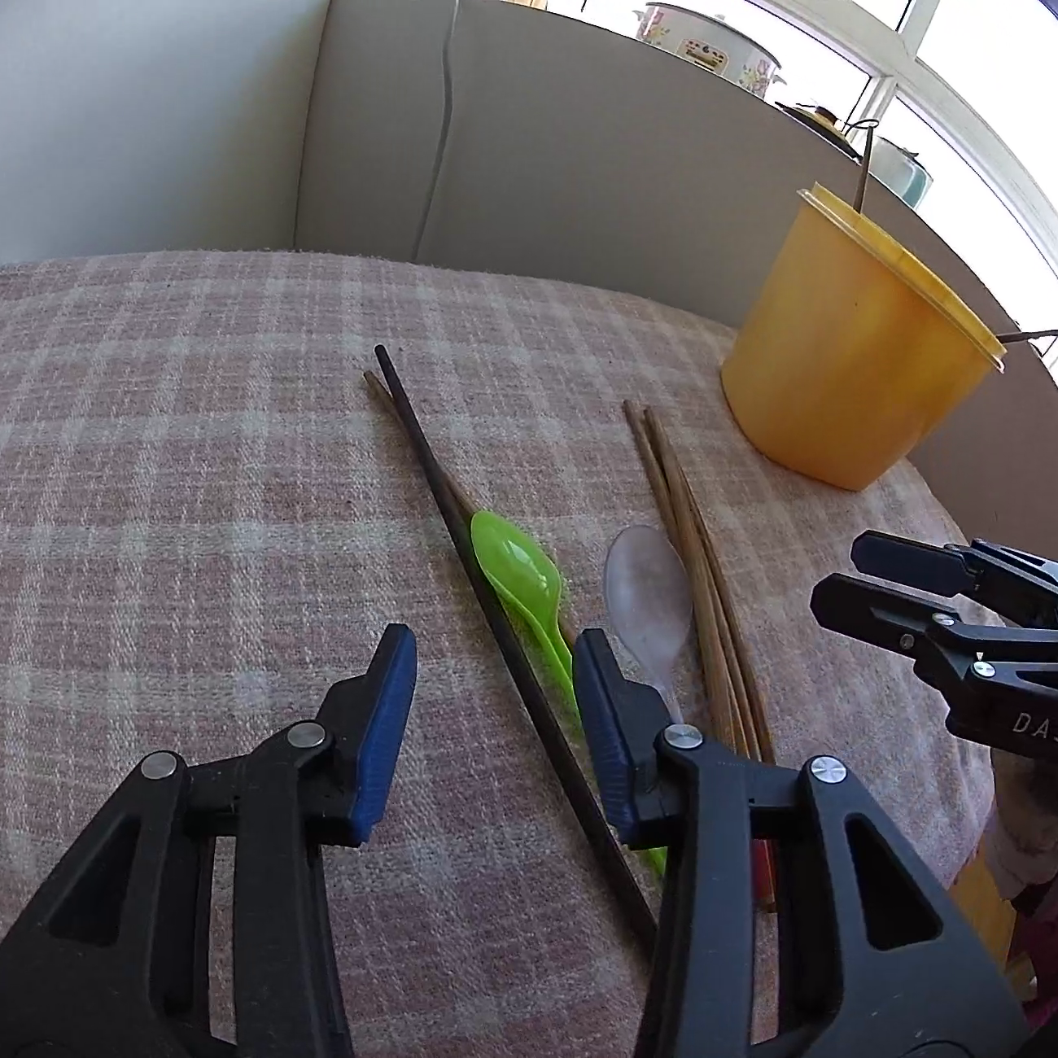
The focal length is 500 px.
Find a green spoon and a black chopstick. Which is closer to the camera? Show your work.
Green spoon: at (518, 570), depth ~ 14.9 cm
Black chopstick: at (440, 489), depth ~ 17.0 cm
Comparison: 14.9 < 17.0
Closer: green spoon
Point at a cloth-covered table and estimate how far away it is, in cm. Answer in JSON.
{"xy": [123, 489], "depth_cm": 13.6}
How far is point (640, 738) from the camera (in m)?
0.079
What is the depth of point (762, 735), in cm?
14.8
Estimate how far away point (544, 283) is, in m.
0.288
